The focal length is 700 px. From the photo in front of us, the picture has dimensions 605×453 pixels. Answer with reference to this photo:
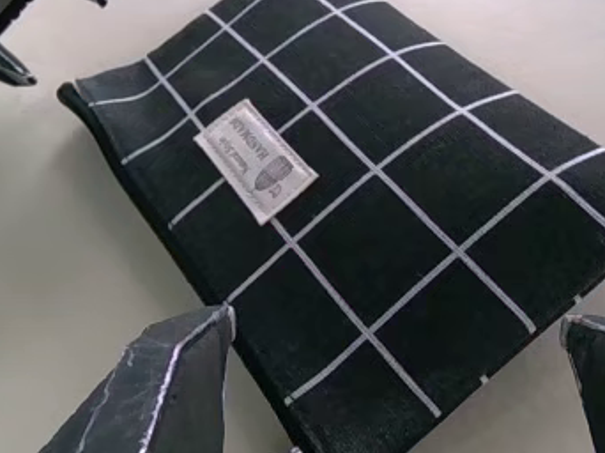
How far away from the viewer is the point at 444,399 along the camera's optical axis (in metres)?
0.18

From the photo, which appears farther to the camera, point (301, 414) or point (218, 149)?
point (218, 149)

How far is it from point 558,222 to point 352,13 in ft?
0.42

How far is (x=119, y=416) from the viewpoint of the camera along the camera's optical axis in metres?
0.07

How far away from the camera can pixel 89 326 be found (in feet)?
0.81

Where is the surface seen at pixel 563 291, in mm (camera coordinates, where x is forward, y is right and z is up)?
(185, 71, -18)

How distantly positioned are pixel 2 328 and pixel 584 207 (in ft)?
0.67

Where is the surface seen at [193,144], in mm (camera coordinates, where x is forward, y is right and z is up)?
(265, -40, 31)

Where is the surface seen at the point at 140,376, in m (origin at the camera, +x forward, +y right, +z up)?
(0.073, -0.017, -0.016)

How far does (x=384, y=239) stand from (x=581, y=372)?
0.388 ft

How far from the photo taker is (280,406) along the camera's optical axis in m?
0.19

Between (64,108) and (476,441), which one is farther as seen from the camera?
(64,108)

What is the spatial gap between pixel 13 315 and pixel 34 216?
4.3 centimetres

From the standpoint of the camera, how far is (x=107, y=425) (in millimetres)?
67

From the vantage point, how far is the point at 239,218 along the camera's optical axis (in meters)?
0.24

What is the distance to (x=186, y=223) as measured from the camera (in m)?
0.25

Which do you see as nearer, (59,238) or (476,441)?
(476,441)

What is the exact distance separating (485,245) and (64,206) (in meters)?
0.17

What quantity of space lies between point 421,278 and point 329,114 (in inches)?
3.03

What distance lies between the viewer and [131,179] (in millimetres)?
265

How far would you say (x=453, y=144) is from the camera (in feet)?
0.73
